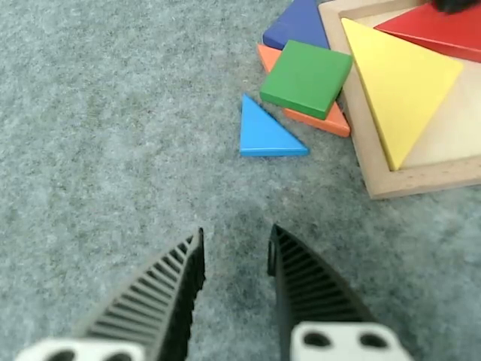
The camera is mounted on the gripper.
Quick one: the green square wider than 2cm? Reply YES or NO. YES
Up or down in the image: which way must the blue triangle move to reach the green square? up
